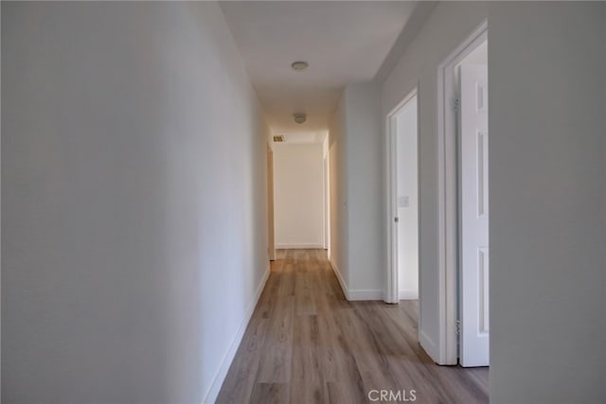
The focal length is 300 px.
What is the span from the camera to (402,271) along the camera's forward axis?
11.0ft

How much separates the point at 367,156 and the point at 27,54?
3.05 meters

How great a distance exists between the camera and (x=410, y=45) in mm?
2385

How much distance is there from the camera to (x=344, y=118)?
11.4 feet

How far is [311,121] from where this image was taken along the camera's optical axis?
4.84 metres

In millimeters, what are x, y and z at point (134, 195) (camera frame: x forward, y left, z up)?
(862, 488, 19)

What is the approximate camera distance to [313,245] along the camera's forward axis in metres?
6.86

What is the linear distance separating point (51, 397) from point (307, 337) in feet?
6.71

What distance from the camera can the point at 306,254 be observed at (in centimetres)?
618

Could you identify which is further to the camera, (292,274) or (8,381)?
(292,274)

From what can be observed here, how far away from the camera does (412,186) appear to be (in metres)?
3.30

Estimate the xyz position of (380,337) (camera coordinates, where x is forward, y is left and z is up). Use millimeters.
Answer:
(2428, -631, -1107)

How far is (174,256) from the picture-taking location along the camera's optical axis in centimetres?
113

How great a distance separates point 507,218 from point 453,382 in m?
1.16

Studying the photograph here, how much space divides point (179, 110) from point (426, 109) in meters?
1.70

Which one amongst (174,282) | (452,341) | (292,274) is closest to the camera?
(174,282)

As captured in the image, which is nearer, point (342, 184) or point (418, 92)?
point (418, 92)

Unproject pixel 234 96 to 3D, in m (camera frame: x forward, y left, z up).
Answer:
(2.29, 0.53, 0.82)

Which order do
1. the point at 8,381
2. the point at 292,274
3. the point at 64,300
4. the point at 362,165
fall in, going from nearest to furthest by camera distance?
the point at 8,381, the point at 64,300, the point at 362,165, the point at 292,274

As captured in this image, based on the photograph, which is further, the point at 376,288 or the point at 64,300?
the point at 376,288

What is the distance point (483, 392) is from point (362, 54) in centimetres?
258

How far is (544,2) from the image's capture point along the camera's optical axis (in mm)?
1056

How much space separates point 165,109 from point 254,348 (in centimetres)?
187
